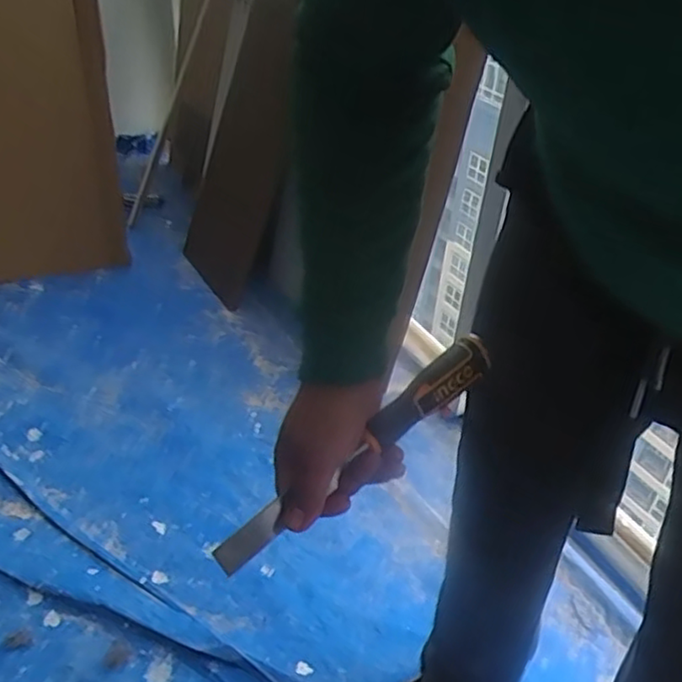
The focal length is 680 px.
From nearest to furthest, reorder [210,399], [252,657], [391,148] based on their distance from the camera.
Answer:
[391,148], [252,657], [210,399]

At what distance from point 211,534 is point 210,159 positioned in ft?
2.99

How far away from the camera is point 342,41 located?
412 millimetres

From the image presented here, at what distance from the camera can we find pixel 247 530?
48.6cm

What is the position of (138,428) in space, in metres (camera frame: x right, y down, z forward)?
(-0.378, 0.163, 1.264)

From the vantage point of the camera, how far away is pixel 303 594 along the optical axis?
41.71 inches

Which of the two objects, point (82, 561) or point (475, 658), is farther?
point (82, 561)

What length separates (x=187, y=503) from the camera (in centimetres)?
116.3

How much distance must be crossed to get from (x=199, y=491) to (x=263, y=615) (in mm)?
254

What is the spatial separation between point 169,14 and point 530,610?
183.1cm

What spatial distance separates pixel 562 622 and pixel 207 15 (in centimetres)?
156.2

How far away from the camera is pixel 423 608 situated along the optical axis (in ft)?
3.46

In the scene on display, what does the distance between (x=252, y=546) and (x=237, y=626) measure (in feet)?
1.95

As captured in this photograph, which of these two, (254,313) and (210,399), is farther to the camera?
(254,313)

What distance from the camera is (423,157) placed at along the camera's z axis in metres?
0.47

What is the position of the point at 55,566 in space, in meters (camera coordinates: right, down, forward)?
(-0.447, 0.353, 1.064)

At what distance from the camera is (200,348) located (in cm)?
144.1

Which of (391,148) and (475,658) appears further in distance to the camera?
(475,658)

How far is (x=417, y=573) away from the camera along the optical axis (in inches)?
42.99

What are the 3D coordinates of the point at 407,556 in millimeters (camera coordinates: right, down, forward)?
(110, 353, 1113)

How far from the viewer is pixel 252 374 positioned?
1.39m

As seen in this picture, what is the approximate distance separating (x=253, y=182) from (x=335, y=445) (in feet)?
3.79

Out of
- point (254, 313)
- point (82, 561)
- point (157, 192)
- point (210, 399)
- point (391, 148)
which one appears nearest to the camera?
point (391, 148)
